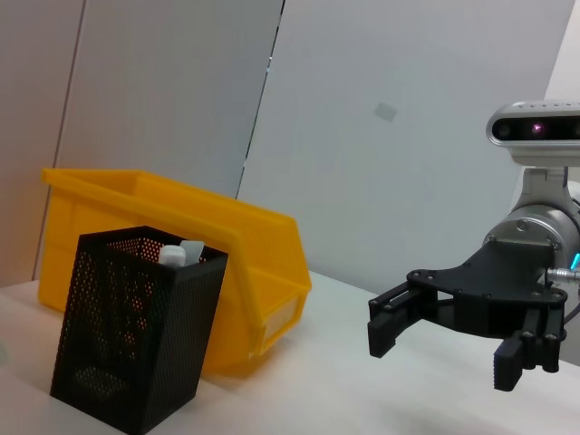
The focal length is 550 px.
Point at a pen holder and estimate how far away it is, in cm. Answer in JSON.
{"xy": [138, 321], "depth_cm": 33.3}
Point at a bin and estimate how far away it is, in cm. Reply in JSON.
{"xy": [266, 280], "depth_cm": 54.0}
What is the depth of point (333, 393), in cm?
46.7
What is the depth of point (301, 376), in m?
0.483
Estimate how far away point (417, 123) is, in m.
0.815
